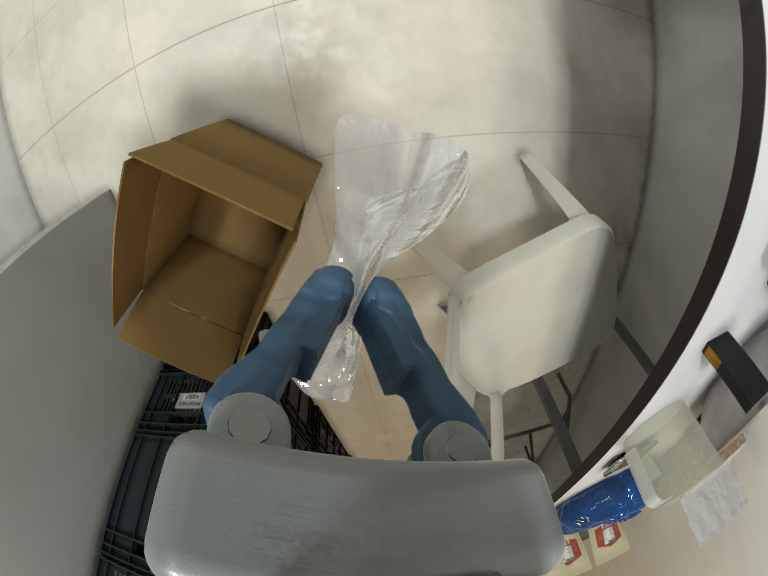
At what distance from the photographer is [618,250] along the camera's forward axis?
1062 mm

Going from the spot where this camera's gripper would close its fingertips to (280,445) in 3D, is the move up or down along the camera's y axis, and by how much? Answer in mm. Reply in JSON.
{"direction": "down", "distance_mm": 30}

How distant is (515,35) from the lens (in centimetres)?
61.9

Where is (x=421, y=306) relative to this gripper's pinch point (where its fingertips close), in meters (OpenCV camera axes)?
(0.148, 0.065, 1.020)

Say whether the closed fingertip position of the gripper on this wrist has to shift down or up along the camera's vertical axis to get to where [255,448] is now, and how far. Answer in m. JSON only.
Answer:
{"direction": "down", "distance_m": 0.023}

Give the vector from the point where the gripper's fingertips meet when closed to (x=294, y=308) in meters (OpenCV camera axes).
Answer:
(-0.015, 0.004, -0.028)

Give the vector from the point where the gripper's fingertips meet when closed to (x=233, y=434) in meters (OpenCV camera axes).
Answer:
(-0.018, 0.027, -0.069)

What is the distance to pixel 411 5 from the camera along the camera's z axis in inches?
22.60

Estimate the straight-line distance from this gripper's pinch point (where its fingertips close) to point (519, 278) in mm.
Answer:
511

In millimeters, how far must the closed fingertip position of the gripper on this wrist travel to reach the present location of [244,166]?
536

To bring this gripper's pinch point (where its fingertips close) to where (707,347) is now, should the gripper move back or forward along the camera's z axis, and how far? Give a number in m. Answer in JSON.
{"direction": "forward", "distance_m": 0.116}

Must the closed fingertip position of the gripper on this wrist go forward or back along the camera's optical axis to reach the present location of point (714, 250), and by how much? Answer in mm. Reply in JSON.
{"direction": "forward", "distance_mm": 61}

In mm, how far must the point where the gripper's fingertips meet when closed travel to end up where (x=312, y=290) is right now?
24

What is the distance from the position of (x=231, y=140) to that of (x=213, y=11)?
417 mm

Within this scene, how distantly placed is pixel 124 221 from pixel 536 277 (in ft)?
2.534

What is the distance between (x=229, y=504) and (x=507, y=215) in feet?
3.423

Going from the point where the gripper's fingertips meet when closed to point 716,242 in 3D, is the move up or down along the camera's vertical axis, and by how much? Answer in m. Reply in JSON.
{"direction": "up", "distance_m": 0.045}

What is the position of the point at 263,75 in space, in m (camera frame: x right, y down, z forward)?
(-0.313, -0.552, 0.654)

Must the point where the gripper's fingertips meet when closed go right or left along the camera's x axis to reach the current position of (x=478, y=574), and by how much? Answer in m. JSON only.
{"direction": "right", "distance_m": 0.027}

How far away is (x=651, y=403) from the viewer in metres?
0.302
